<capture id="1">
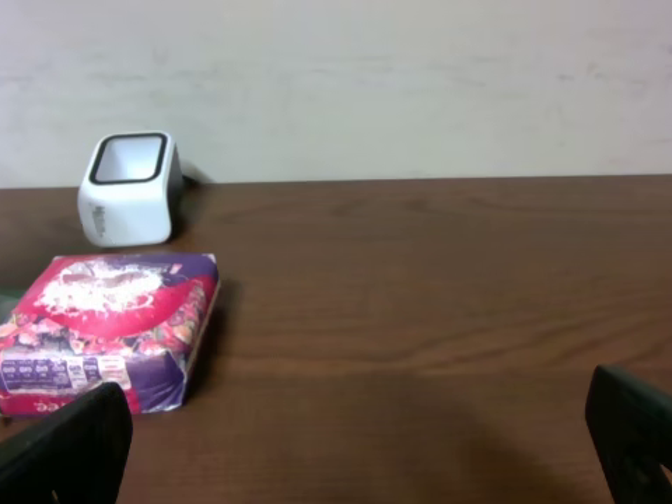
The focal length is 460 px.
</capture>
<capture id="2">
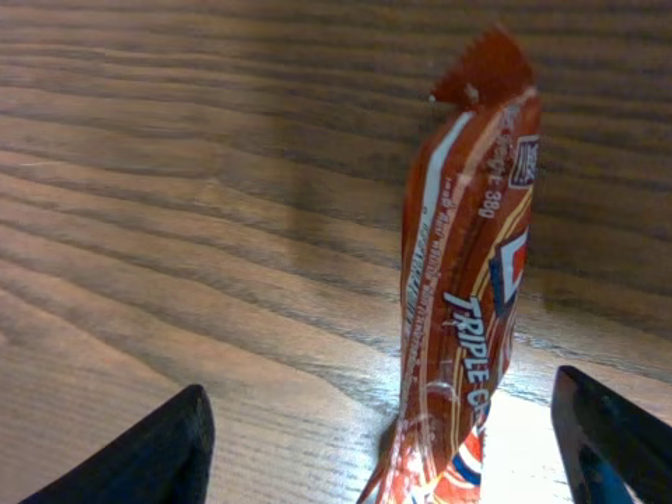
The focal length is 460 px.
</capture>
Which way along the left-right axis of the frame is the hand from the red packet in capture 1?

right

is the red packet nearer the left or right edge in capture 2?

right

